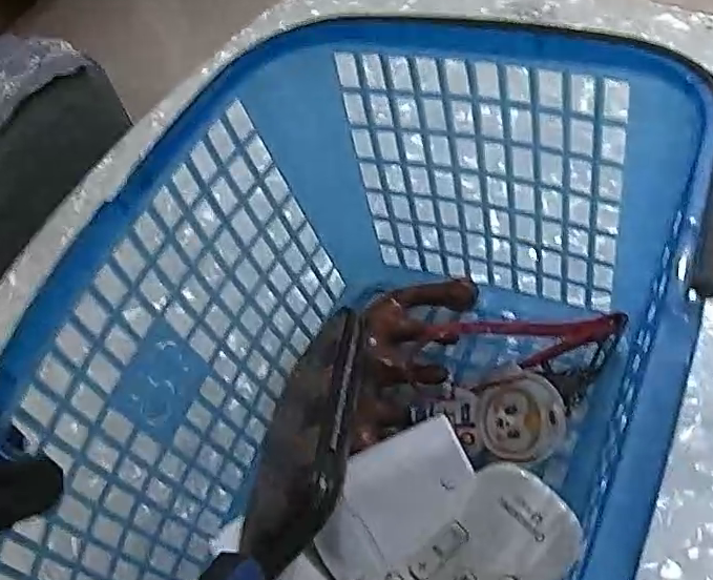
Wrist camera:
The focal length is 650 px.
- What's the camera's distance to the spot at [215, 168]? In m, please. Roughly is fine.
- 0.24m.
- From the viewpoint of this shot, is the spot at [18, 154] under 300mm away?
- No.
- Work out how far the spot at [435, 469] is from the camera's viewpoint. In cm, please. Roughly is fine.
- 22cm.
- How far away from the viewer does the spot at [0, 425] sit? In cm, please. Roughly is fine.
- 18cm.
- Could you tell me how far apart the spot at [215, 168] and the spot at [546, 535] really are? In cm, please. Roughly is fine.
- 18cm.
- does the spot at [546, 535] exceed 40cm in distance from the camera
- No.
